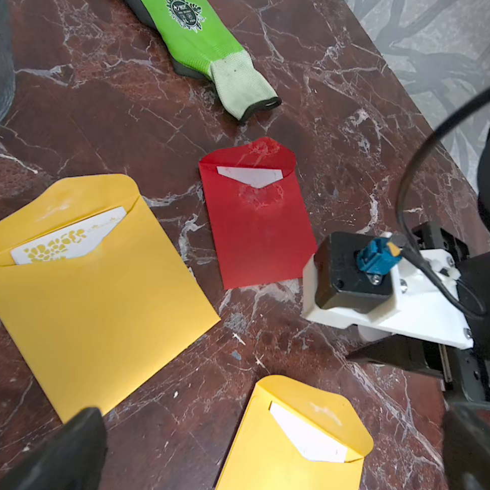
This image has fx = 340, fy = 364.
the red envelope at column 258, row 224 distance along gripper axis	21.8 cm
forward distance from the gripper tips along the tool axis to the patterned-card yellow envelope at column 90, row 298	11.4 cm
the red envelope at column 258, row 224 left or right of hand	left
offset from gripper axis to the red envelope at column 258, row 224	1.3 cm left, 4.6 cm down
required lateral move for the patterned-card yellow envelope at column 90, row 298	left
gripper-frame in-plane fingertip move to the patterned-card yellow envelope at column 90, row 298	11.7 cm left, 4.5 cm down
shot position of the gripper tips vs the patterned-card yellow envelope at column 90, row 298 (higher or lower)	lower
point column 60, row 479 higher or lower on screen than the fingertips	lower
